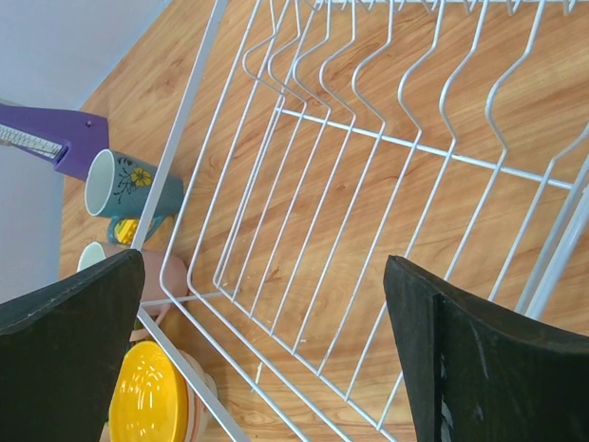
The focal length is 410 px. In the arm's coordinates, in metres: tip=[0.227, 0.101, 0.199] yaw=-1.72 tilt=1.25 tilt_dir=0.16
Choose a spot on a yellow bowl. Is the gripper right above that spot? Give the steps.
Yellow bowl: pixel (149, 401)
Spot straight below the gripper: (457, 286)
Gap right in the picture ~ -0.292 m
Gap up in the picture ~ -0.101 m
Picture right, in the arm's axes = (cos(yaw), sin(yaw)) = (cos(-1.72), sin(-1.72)) = (-0.149, -0.989)
Picture up, in the arm's axes = (-sin(yaw), cos(yaw)) = (0.989, -0.149)
Move = gap right * picture right + gap up * picture up = -0.292 * (-0.149, -0.989) + (-0.101) * (0.989, -0.149) = (-0.056, 0.304) m
Target = tip + move = (0.227, 0.101) + (-0.056, 0.304) = (0.171, 0.405) m
Distance to move = sqrt((-0.056)**2 + 0.304**2) = 0.309 m
Lined up (within 0.02 m)? 0.309 >= 0.02, so no
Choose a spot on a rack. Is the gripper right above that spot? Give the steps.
Rack: pixel (331, 178)
Spot straight below the gripper: (457, 286)
Gap right in the picture ~ -0.100 m
Gap up in the picture ~ 0.103 m
Picture right, in the arm's axes = (cos(yaw), sin(yaw)) = (cos(-1.72), sin(-1.72)) = (-0.149, -0.989)
Picture up, in the arm's axes = (-sin(yaw), cos(yaw)) = (0.989, -0.149)
Move = gap right * picture right + gap up * picture up = -0.100 * (-0.149, -0.989) + 0.103 * (0.989, -0.149) = (0.117, 0.084) m
Target = tip + move = (0.227, 0.101) + (0.117, 0.084) = (0.344, 0.185) m
Distance to move = sqrt(0.117**2 + 0.084**2) = 0.144 m
Lined up (within 0.02 m)? 0.144 >= 0.02, so no
